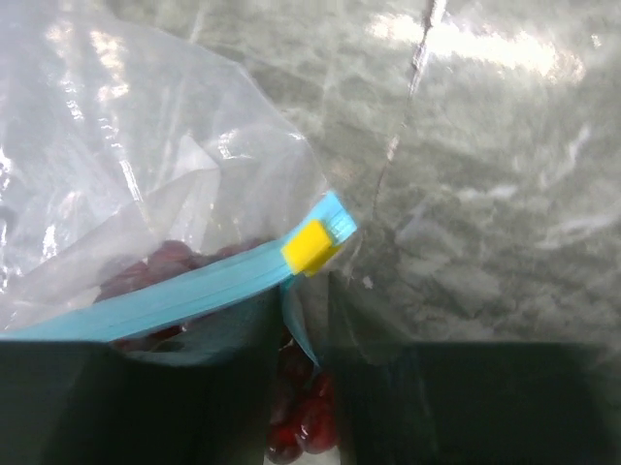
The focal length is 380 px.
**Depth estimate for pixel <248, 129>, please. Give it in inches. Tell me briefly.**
The range from the camera to pixel <248, 129> is 7.0 inches.

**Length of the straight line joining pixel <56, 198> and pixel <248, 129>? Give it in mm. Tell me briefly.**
Going straight from pixel <56, 198> to pixel <248, 129> covers 144 millimeters.

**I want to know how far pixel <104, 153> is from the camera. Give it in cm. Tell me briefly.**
The distance from the camera to pixel <104, 153> is 21.6 centimeters.

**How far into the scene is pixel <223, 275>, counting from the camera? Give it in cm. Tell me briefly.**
In this image, the depth of pixel <223, 275> is roughly 12.5 centimeters.

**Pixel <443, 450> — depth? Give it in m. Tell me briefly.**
Pixel <443, 450> sits 0.029 meters from the camera.

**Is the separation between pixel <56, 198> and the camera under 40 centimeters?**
yes

